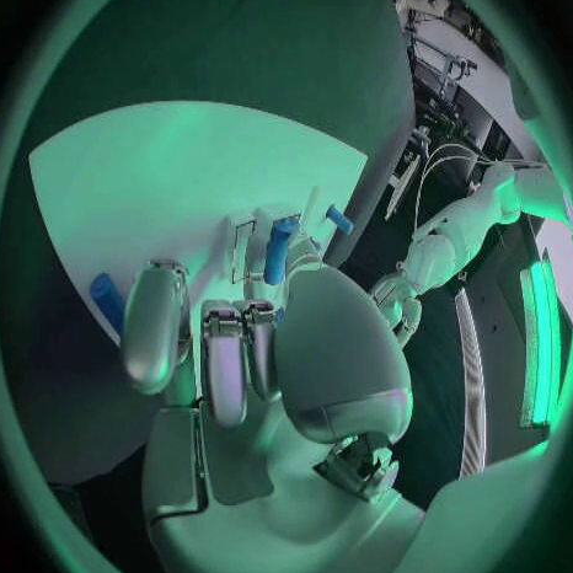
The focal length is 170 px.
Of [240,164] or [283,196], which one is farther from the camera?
[283,196]

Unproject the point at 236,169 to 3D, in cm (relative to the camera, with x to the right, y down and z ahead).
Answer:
(-3.5, -6.6, 10.2)

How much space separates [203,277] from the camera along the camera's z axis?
0.136m

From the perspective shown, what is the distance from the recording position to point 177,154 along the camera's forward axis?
2.63 inches

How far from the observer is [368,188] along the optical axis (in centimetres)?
37.1

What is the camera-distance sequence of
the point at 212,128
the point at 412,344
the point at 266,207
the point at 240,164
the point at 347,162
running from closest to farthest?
the point at 212,128
the point at 240,164
the point at 266,207
the point at 347,162
the point at 412,344

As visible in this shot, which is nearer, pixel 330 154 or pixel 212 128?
pixel 212 128

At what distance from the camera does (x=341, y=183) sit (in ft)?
0.770

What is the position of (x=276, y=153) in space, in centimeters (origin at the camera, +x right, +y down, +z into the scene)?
(-0.8, -8.7, 11.8)

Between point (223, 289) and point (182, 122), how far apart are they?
132 mm

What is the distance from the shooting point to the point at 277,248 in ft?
0.496

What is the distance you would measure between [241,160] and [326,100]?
10.0 centimetres

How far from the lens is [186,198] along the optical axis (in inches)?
3.40

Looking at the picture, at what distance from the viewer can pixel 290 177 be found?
14.8cm

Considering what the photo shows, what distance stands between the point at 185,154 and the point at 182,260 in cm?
6.2

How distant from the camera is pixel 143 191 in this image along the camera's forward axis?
62 mm

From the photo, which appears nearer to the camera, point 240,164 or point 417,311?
point 240,164

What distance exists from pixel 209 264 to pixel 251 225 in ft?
0.151

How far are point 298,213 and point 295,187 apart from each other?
0.083ft

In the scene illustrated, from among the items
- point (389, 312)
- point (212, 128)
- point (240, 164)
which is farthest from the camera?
point (389, 312)

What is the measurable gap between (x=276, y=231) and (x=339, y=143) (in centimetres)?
13.3

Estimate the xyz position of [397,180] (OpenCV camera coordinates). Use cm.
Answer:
(98.0, -74.0, 113.9)

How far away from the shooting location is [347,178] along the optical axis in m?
0.241
